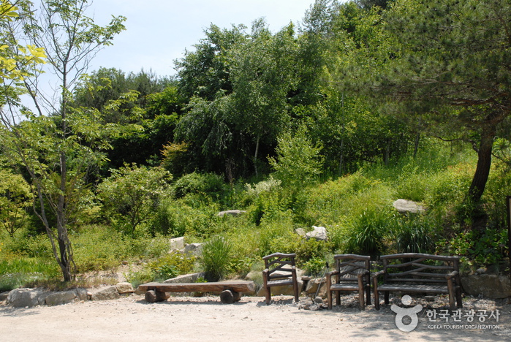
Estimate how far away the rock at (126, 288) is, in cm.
778.1
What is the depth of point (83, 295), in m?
7.45
